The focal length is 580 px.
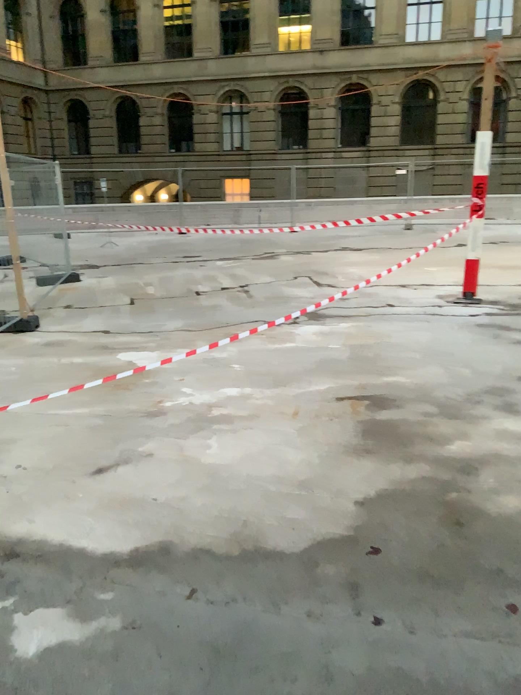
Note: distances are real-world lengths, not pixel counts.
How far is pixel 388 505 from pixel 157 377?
2575mm

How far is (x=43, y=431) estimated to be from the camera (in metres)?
3.81

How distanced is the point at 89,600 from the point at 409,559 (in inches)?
50.9

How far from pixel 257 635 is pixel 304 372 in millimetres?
2953

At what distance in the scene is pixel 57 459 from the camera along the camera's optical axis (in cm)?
342

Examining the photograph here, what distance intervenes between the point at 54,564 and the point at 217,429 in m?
1.49

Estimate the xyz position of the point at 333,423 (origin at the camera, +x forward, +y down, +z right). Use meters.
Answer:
(3.78, 0.55, 0.49)

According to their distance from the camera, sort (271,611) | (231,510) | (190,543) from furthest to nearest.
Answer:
1. (231,510)
2. (190,543)
3. (271,611)

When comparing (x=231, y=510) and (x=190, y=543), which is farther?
(x=231, y=510)

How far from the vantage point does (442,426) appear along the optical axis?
365 centimetres

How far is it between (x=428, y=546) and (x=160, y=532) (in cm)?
120

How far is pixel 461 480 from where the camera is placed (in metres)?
2.98

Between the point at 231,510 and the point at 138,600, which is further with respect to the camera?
the point at 231,510

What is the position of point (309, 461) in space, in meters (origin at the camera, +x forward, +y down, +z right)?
(3.28, 0.69, 0.28)

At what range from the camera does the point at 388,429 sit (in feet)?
12.0

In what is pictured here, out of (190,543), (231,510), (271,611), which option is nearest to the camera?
(271,611)

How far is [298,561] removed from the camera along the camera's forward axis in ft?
7.87

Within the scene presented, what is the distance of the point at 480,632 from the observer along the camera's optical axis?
78.1 inches

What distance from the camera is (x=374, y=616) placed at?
2.08 m

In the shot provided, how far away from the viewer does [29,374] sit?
4812mm

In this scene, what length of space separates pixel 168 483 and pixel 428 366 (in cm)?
261

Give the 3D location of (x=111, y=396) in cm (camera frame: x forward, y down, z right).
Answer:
(442, 43, -114)
